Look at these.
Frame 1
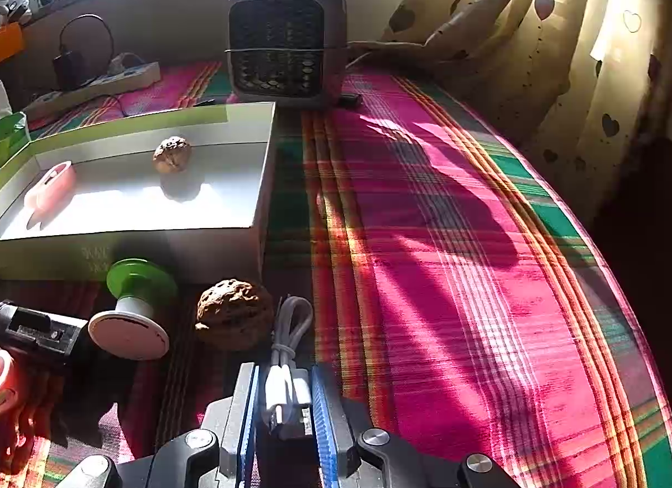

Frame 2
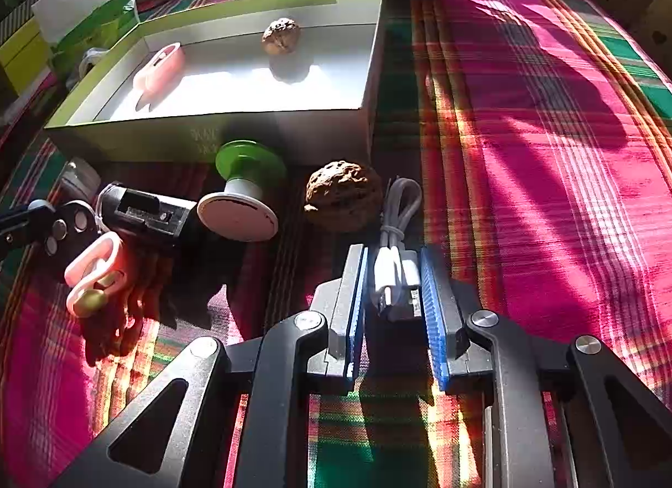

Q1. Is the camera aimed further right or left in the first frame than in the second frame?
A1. right

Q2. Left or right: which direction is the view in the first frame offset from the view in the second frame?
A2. right

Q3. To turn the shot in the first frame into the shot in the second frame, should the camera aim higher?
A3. no

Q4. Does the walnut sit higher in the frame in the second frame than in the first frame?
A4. yes

